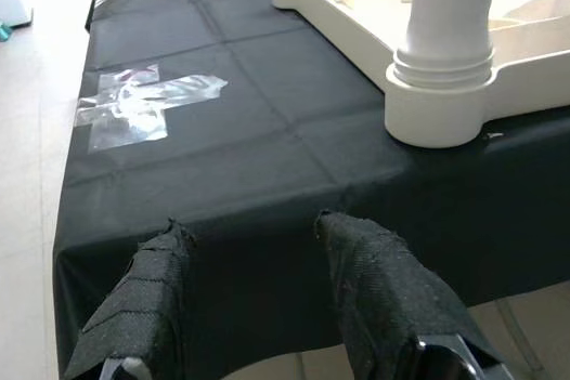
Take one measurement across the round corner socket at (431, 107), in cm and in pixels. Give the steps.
Actual size ≈ 5.2 cm
Endpoints: (386, 104), (484, 111)
Size in the image = √((484 − 386)² + (111 − 104)²) = 98 px
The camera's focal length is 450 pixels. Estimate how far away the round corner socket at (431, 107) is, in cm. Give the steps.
Distance from the camera = focal length × actual size ÷ size in the image = 450 × 5.2 ÷ 98 = 23.9 cm
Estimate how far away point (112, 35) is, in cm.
52.5
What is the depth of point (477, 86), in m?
0.218
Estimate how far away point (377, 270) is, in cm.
7.5
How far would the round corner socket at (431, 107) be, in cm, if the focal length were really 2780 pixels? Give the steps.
Distance from the camera = focal length × actual size ÷ size in the image = 2780 × 5.2 ÷ 98 = 147.5 cm
